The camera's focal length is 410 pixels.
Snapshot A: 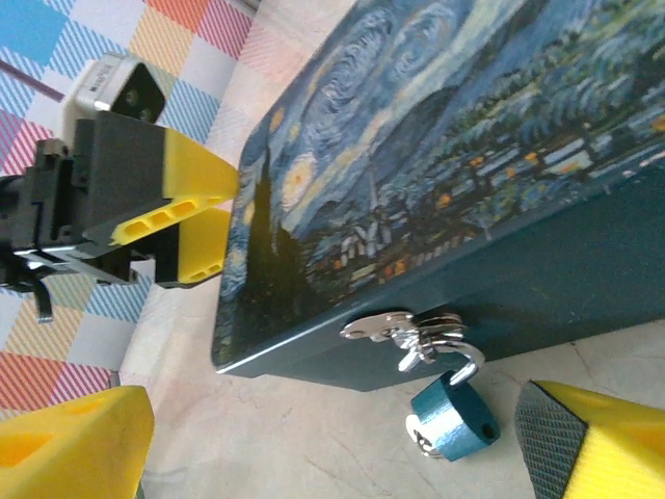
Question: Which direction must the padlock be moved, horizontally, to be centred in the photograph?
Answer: Left.

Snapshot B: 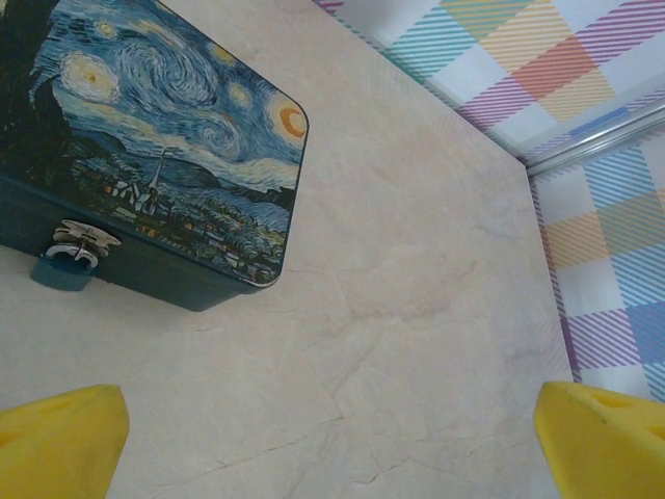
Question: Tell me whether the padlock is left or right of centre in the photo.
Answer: Left.

